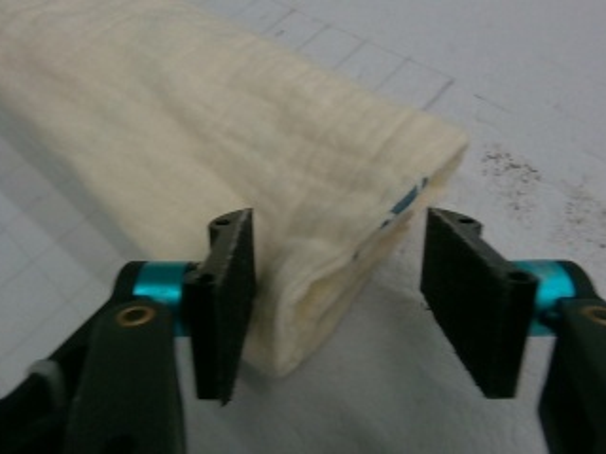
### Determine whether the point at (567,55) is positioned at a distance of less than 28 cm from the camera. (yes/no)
Yes

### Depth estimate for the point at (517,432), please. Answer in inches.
~3.6 in

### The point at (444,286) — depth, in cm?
~8.5 cm

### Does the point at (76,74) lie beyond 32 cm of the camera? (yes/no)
No

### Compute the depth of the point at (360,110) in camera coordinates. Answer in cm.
~12.0 cm

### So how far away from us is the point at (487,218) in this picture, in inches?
~4.8 in

